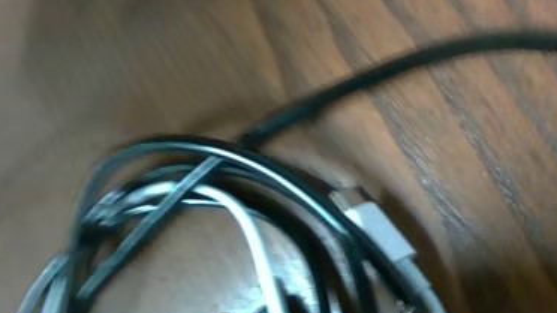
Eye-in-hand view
Input: I'm checking: the point at 508,252 further than 4 cm from the camera?
Options: No | Yes
Output: Yes
Input: Please report the distance between the lens and the point at 544,26.
Options: 16.9 cm | 10.8 cm
Output: 10.8 cm
Input: Find the depth of the point at 237,18.
Options: 9.2 cm | 5.7 cm | 14.8 cm | 23.8 cm
Output: 14.8 cm
Input: So which is further, the point at 137,89 or the point at 415,310?
Options: the point at 415,310 | the point at 137,89
Output: the point at 137,89
